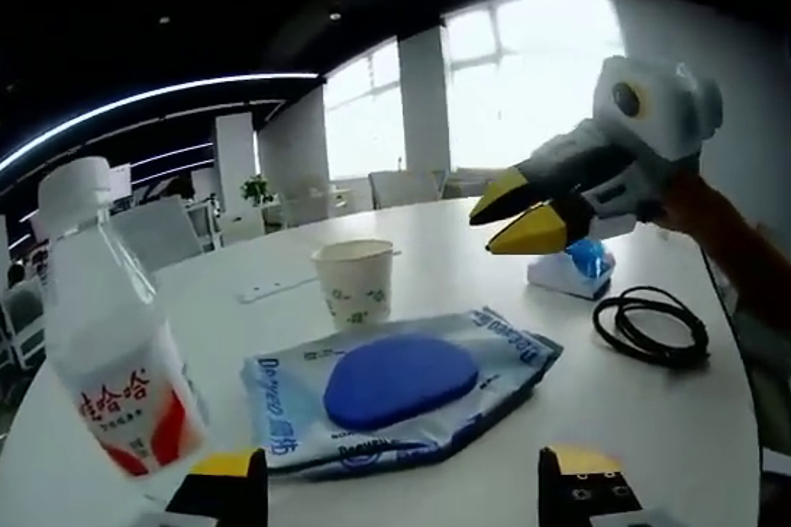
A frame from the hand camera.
Input: If you scatter-plot the objects' pixel coordinates on matplotlib's default y-up axes without inverting them, which of the paper cup or the wipes pack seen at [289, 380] is plotted higher?
Output: the wipes pack
Input: If a label said the wipes pack is shorter than the paper cup, would the label be inaccurate?
Output: yes
